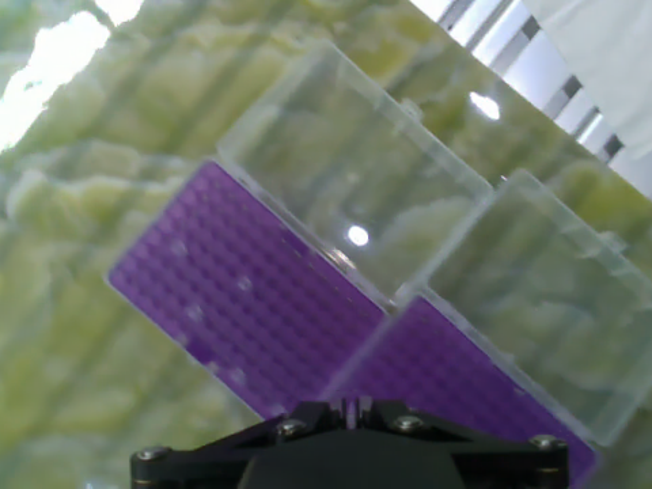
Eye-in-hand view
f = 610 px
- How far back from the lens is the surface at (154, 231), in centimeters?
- 30.7 centimeters
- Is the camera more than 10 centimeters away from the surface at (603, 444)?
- Yep
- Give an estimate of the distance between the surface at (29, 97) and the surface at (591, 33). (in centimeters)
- 31.8 centimeters
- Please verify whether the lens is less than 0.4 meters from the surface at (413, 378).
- Yep
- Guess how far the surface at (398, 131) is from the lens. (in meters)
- 0.343 meters
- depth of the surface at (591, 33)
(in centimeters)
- 33.8 centimeters
